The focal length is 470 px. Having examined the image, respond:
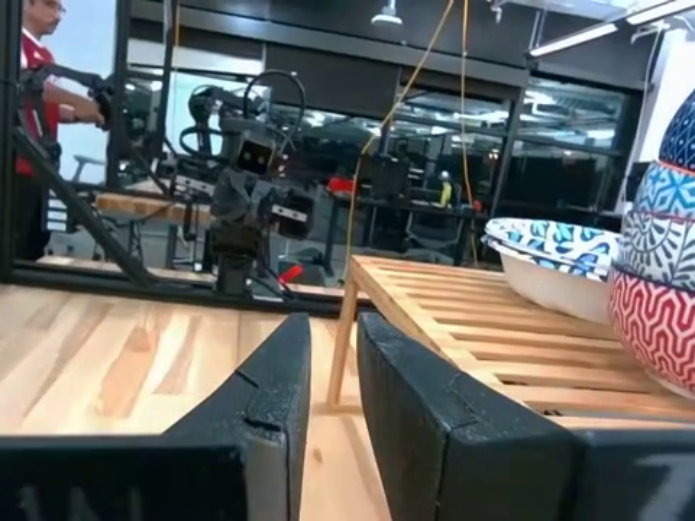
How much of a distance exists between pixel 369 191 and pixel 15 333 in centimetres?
464.4

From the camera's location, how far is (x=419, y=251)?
5.419 metres

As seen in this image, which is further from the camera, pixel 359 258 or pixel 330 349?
pixel 330 349

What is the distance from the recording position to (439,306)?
13.60 inches

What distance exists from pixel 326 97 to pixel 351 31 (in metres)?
0.709

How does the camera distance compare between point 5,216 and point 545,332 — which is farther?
point 5,216

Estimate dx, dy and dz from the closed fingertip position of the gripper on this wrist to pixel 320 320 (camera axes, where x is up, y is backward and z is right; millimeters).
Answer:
(-80, -663, -45)

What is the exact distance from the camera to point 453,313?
334mm

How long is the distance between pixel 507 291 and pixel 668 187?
0.647 feet

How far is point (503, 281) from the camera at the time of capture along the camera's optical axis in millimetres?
472

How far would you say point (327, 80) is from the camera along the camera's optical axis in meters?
4.864

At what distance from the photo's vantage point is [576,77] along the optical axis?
16.919 ft

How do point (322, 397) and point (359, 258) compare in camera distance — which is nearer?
point (359, 258)

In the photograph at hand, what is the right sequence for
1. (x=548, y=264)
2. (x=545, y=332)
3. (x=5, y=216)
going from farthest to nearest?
1. (x=5, y=216)
2. (x=548, y=264)
3. (x=545, y=332)

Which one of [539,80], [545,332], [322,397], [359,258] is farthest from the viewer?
[539,80]

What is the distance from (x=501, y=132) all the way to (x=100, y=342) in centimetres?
524.4

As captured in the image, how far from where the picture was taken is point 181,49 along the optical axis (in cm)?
460.5

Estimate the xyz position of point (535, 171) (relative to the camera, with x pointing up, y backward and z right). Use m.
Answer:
(0.954, -5.252, 1.987)

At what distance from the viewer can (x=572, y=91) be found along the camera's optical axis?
17.000ft

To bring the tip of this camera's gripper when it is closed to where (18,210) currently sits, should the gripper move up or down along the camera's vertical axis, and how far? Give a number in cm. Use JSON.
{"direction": "up", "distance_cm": 9.6}

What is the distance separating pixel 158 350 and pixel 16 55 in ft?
1.561

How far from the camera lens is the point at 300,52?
4789 millimetres

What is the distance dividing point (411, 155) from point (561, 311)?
4.881 m

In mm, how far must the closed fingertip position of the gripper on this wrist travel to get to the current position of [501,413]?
50

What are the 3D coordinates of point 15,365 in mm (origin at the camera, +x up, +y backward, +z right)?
(-111, -461, -350)

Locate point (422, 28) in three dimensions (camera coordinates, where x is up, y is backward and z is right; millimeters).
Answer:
(2392, -4926, 756)

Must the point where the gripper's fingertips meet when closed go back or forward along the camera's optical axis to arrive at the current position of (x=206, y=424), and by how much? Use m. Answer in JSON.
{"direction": "back", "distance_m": 0.051}
